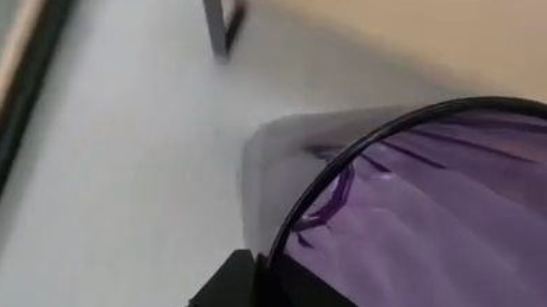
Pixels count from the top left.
The distance from the camera to point (458,293) exceeds that to point (324,299) by 5.7 cm.
Of the pair point (539,171) and point (311,306), the one farther out is point (539,171).
Point (181,46) sits 35.9 cm from the camera.
From the viewpoint of this photo, point (264,293) is 9.0 cm away.
